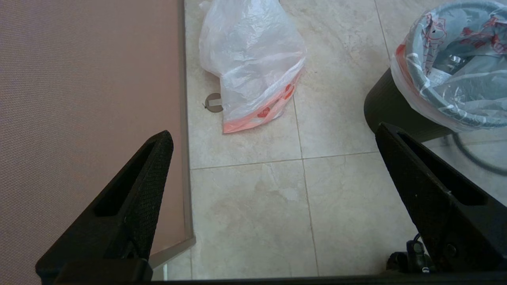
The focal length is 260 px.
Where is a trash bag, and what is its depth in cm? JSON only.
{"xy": [252, 50], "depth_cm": 62.1}
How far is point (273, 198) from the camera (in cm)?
65.6
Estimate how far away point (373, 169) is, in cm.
68.4
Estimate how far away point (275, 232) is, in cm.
63.5
